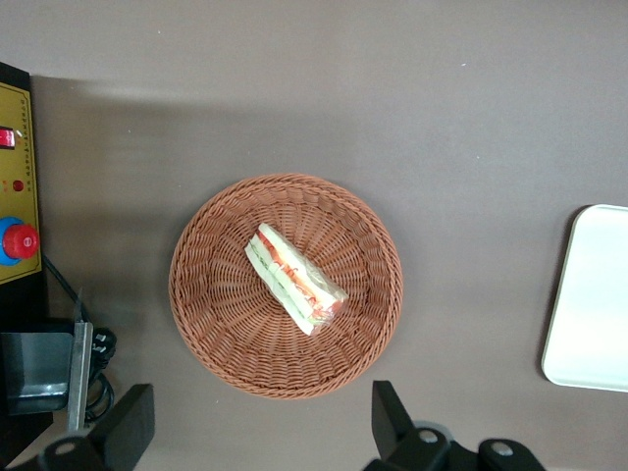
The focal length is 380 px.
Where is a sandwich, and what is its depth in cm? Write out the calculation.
Pixel: (293, 280)
Edges: (274, 296), (308, 259)
Size in the image = √((308 − 274)² + (296 − 259)²) = 50 px
Actual size ≈ 6.1 cm
Distance = focal length × actual size / size in the image = 380 × 6.1 / 50 = 46.4 cm
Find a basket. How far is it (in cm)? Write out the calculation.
Pixel: (196, 293)
Edges: (169, 286), (401, 286)
Size in the image = 401 − 169 = 232 px
Actual size ≈ 29.3 cm
Distance = focal length × actual size / size in the image = 380 × 29.3 / 232 = 48.0 cm
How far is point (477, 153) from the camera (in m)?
0.508
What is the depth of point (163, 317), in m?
0.539
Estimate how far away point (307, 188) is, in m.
0.456
